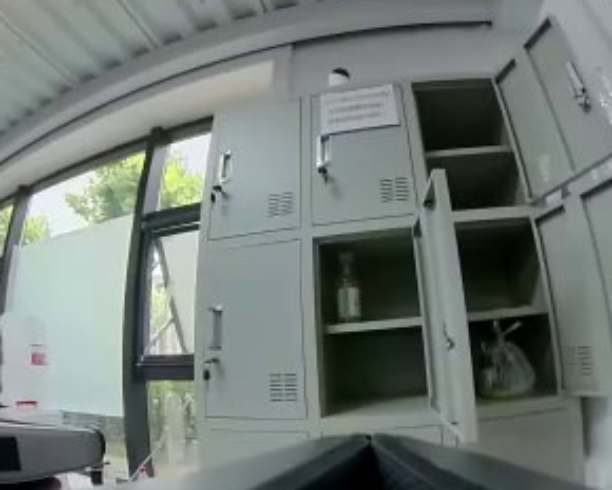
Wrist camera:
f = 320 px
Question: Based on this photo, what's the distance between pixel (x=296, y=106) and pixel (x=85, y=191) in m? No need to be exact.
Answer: 2.2 m

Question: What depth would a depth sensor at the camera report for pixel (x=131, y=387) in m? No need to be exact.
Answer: 1.6 m

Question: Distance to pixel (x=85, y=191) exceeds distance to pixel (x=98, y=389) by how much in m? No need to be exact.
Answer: 0.6 m

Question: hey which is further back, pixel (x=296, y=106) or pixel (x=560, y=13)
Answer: pixel (x=560, y=13)

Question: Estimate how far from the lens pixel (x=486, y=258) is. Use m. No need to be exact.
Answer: 1.0 m

